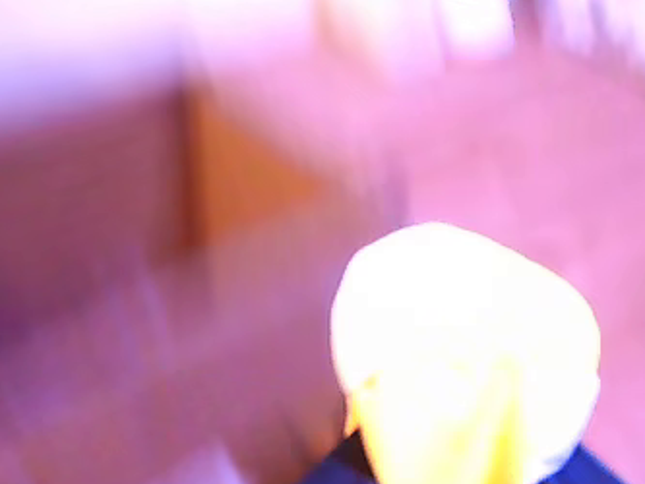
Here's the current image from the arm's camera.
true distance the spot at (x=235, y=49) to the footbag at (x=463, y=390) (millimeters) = 581
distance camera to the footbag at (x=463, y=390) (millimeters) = 90
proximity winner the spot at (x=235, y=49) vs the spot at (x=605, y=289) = spot at (x=605, y=289)
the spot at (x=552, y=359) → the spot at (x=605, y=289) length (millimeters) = 399
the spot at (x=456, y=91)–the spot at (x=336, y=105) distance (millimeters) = 90
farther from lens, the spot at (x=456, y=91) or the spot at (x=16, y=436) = spot at (x=456, y=91)
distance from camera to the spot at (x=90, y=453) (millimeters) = 216
